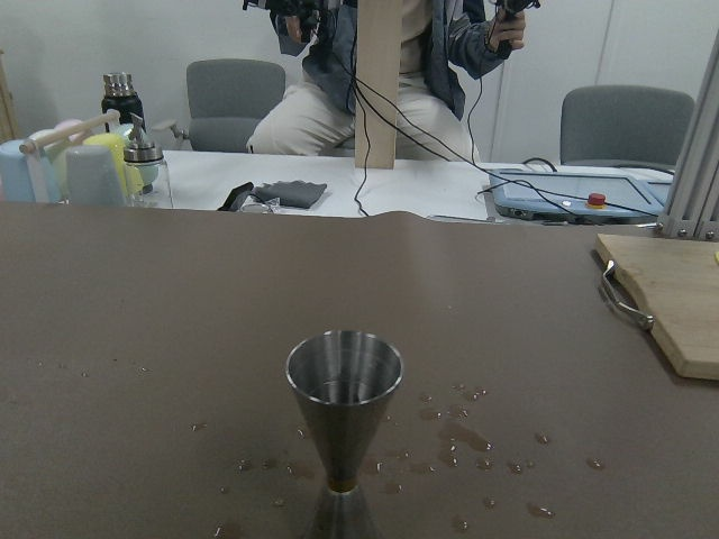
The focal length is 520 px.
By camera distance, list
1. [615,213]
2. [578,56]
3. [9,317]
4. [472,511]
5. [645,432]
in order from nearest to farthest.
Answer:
[472,511], [645,432], [9,317], [615,213], [578,56]

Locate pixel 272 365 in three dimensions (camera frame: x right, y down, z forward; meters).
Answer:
(-0.066, 0.070, 0.392)

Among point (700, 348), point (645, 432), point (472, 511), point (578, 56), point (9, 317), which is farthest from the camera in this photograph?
point (578, 56)

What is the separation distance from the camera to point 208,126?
2.307 meters

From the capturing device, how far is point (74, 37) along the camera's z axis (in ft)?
7.739

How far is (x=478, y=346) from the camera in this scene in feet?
1.377

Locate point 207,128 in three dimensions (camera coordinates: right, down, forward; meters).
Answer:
(-0.675, -0.636, 2.306)

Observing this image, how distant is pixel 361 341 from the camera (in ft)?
0.741

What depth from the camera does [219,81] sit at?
2.264 m

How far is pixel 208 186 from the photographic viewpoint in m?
1.092

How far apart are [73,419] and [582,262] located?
49.4 cm

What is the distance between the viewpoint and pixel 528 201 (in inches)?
37.82

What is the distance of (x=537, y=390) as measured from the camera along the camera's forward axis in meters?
0.373

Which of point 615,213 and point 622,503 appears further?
point 615,213

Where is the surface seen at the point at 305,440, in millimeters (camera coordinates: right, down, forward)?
(-34, 105, 326)

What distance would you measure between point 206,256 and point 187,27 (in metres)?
2.152

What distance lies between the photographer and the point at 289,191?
40.04 inches

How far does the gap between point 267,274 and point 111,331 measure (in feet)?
0.505

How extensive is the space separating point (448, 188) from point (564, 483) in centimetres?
87.6

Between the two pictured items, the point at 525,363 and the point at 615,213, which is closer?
the point at 525,363

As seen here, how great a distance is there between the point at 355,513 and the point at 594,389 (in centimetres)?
20.2

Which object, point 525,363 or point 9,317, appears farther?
point 9,317

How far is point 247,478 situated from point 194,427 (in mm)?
58
